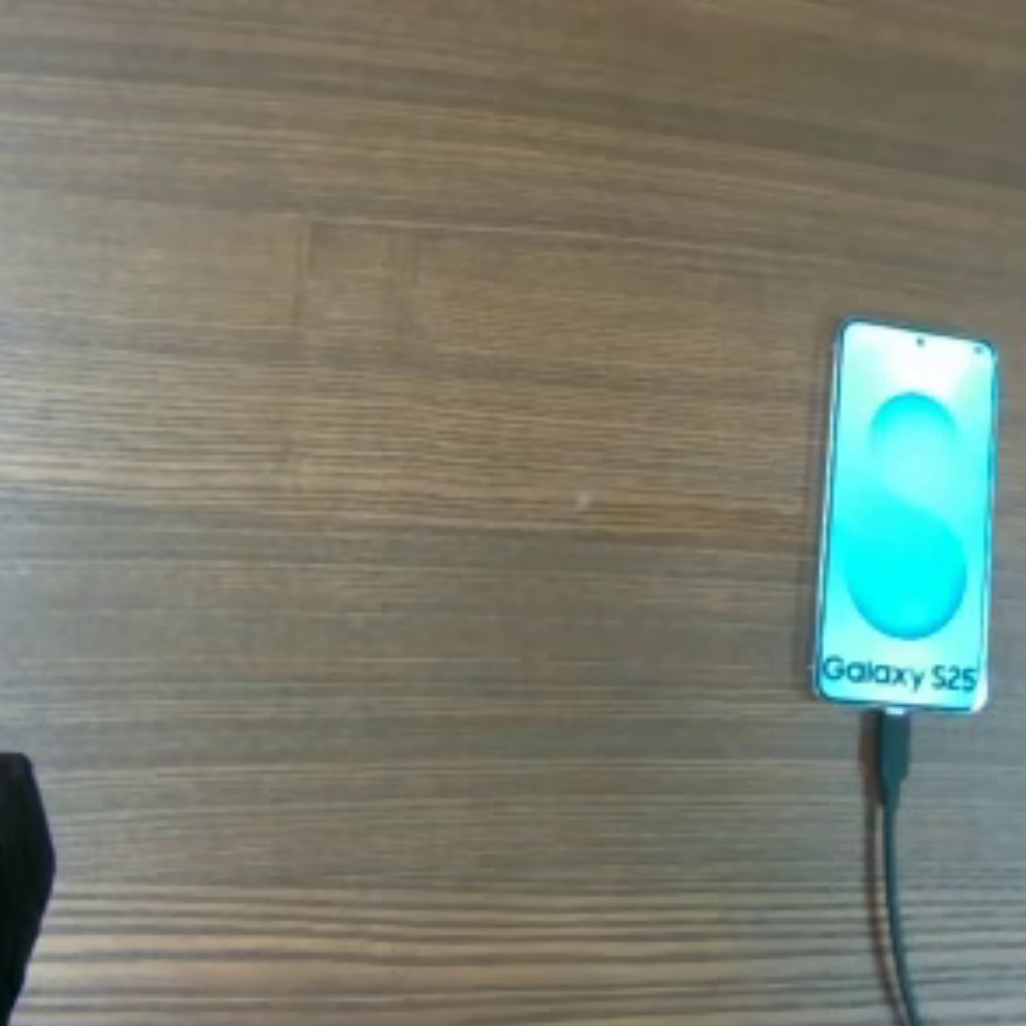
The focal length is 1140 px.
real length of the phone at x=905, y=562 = 144 mm
